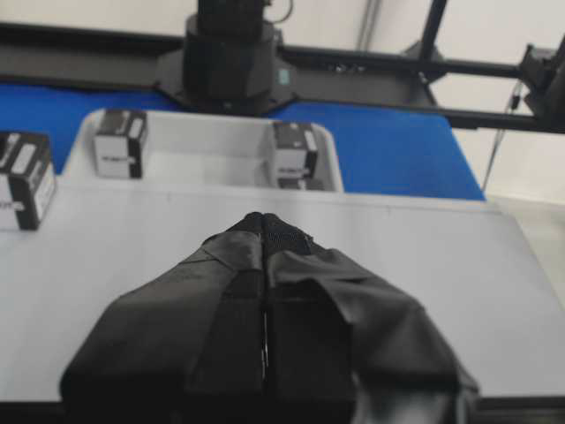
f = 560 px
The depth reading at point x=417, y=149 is 713 mm.
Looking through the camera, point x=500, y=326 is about 427 mm away.
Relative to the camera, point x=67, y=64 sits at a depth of 784 mm.
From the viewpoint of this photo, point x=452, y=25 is 1599 mm away.
